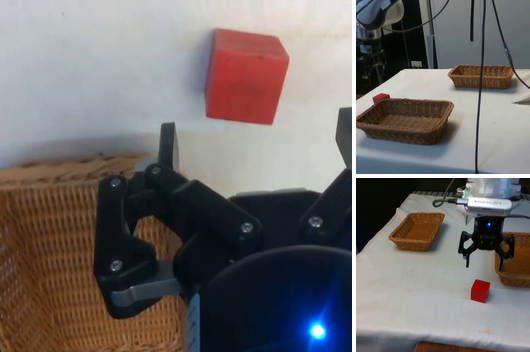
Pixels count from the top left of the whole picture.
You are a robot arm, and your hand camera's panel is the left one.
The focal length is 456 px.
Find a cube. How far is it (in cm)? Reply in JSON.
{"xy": [246, 75], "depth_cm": 30.7}
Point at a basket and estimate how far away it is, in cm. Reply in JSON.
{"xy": [35, 249], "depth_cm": 44.1}
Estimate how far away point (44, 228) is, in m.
0.426
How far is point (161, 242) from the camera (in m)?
0.439
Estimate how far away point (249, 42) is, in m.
0.319
